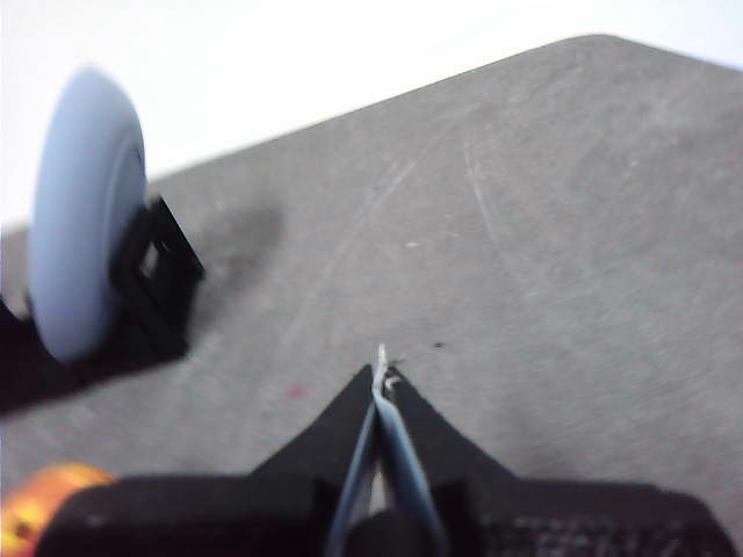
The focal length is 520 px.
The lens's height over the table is 8.4 inches.
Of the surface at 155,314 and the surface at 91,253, the surface at 155,314 is lower.
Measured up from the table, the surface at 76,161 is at 5.9 inches.
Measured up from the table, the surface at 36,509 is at 2.3 inches.
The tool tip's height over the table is 4.7 inches.
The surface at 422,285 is 0.0 inches above the table.
